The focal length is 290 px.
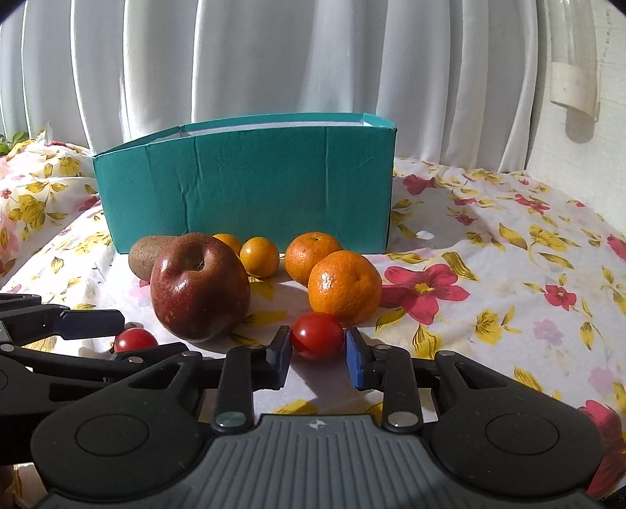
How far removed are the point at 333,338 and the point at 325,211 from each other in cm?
12.8

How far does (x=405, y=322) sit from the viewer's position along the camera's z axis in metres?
0.182

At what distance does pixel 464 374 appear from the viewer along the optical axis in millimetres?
76

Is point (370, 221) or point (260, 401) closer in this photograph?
point (260, 401)

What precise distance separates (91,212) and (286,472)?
55.0cm

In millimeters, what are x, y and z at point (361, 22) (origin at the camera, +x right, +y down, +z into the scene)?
(82, -441, 393)

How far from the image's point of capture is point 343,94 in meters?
0.477

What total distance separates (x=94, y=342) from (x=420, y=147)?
61.4 cm

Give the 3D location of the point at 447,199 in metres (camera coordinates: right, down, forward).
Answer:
(0.185, -0.091, 0.377)

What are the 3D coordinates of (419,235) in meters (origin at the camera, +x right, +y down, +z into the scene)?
(0.105, -0.029, 0.286)

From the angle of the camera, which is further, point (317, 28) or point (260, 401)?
point (317, 28)

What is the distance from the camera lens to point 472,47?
1.294 ft

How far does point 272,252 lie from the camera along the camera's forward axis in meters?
0.223

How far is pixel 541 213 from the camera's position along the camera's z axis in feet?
1.194

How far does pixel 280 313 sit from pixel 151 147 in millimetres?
177

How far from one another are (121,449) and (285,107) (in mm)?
566

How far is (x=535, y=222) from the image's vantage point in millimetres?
329

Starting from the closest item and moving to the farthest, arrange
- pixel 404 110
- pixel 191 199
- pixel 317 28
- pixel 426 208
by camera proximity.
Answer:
pixel 191 199, pixel 426 208, pixel 317 28, pixel 404 110

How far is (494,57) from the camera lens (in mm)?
409

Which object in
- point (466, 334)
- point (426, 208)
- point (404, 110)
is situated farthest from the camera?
point (404, 110)

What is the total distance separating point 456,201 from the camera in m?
0.373

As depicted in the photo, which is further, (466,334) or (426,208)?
(426,208)

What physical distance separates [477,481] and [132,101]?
66.8 centimetres
